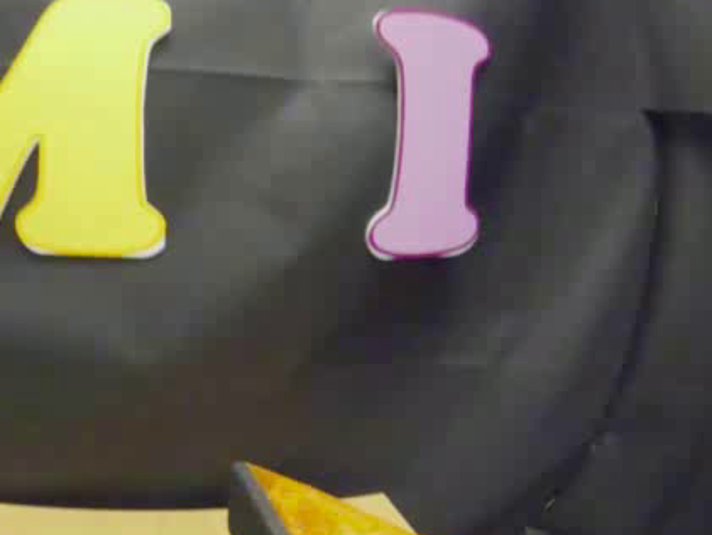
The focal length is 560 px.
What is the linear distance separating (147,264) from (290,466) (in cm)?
34.9

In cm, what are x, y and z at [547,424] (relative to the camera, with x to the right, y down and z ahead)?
(32.6, 25.9, 79.2)

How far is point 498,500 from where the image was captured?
81.0cm

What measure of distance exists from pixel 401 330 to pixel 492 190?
22.3 cm

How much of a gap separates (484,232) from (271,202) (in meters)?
0.280

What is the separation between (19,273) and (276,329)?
0.940 ft

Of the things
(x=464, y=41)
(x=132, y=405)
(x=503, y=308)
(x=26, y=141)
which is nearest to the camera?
(x=26, y=141)

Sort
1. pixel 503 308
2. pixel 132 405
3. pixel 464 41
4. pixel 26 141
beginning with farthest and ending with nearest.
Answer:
pixel 503 308 → pixel 464 41 → pixel 132 405 → pixel 26 141

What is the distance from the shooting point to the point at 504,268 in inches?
27.72

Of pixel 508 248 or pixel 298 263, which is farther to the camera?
pixel 508 248

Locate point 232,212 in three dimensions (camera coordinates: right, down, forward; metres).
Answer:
(-0.128, -0.065, 0.554)

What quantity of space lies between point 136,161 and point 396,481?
23.24 inches

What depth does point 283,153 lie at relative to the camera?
0.567 meters

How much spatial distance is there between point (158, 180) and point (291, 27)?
0.251m

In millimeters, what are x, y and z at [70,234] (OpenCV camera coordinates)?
(-282, -38, 485)

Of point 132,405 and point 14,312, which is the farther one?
point 132,405

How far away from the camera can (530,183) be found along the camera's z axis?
69.4 centimetres

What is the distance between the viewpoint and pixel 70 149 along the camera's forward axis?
1.554ft

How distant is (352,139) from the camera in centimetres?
59.3

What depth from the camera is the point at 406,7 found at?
605 mm

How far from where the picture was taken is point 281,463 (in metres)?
0.652

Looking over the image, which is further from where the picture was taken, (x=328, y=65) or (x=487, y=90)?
(x=487, y=90)

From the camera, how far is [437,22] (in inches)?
24.08
